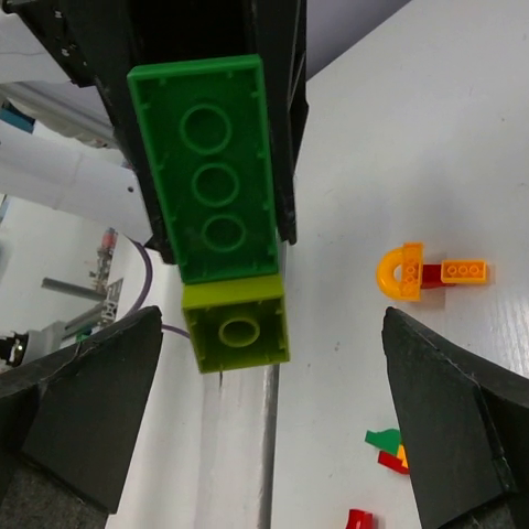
**Question:** If you scatter-plot the objects' pixel coordinates on matplotlib's default y-up axes without inverting them, which of the small red plastic brick at [386, 460] or the dark green lego at [201, 109] is plotted lower?
**Answer:** the dark green lego

**Question:** Picture this frame reflected across its vertical center line. On which side of the small red plastic brick at [386, 460], left or right, does the dark green lego at [201, 109] land?
**Answer:** right

**Question:** If tape were laid horizontally from the left edge of the picture, which would it reach only using more tape, the small red plastic brick at [386, 460] or the dark green lego at [201, 109]?
**Answer:** the small red plastic brick

**Question:** First claim: the small red plastic brick at [386, 460] is not nearer the camera than the dark green lego at [201, 109]. Second claim: the dark green lego at [201, 109] is not nearer the camera than the small red plastic brick at [386, 460]. Which is accurate, the first claim or the second claim?
**Answer:** the first claim

